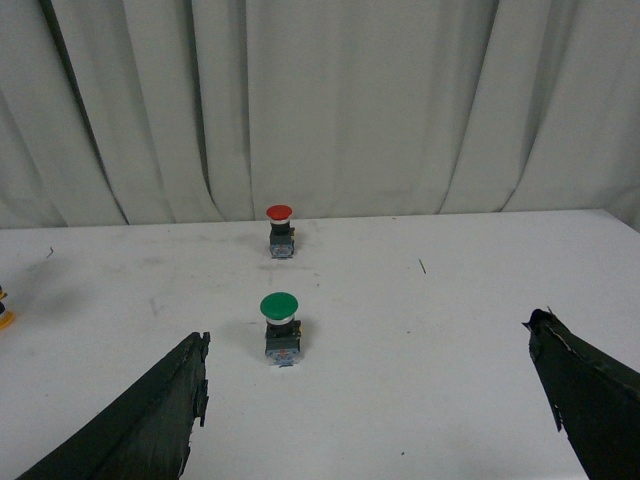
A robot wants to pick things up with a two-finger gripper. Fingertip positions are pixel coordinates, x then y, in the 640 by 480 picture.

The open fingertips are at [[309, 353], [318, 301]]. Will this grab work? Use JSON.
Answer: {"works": false, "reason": "slips"}

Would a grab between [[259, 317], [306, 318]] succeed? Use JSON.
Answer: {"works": true}

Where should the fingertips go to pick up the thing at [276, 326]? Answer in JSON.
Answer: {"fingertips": [[253, 326], [309, 325]]}

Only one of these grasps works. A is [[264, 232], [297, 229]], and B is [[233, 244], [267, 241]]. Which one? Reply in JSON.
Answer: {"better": "A", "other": "misses"}

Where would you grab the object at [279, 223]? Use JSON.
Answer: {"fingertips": [[256, 226], [304, 233]]}

